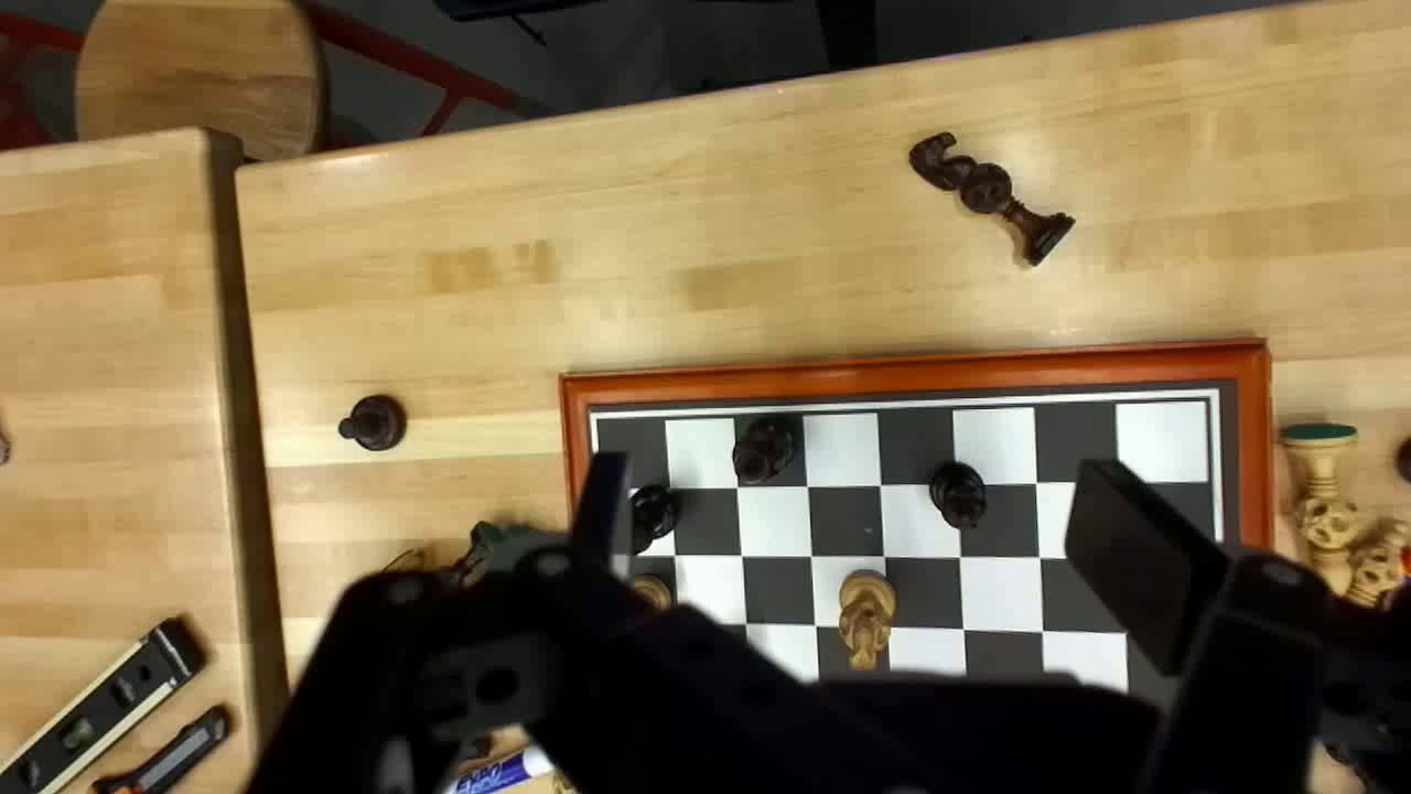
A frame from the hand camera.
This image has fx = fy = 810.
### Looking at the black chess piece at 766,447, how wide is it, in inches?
1.1

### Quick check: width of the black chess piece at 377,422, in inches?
1.4

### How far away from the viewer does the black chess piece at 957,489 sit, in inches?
16.0

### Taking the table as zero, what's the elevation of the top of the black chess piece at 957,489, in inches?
1.8

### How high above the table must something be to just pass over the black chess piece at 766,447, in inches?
2.4

